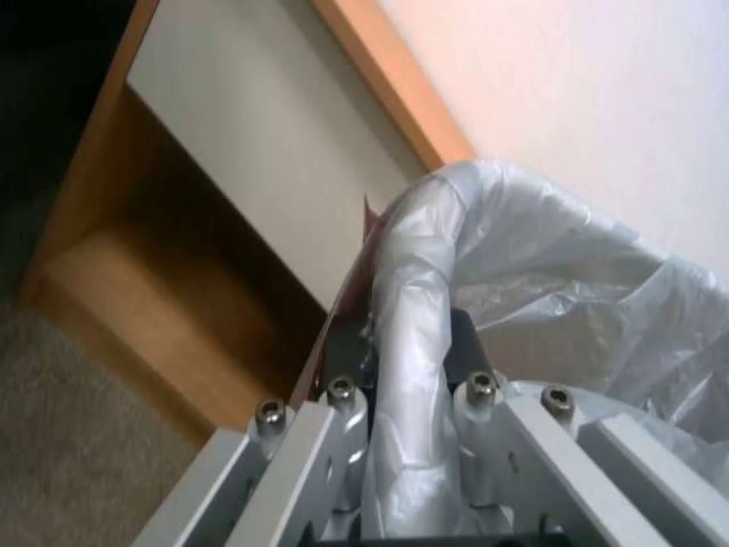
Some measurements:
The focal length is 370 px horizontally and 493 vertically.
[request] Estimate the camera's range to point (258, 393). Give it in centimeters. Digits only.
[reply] 54.7
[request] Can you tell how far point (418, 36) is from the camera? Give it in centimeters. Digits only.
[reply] 57.4
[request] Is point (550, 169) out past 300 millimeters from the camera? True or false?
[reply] True.
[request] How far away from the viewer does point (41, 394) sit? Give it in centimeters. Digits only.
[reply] 40.9
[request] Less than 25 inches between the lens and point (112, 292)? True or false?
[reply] True.
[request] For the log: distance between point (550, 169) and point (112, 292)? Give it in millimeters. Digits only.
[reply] 668
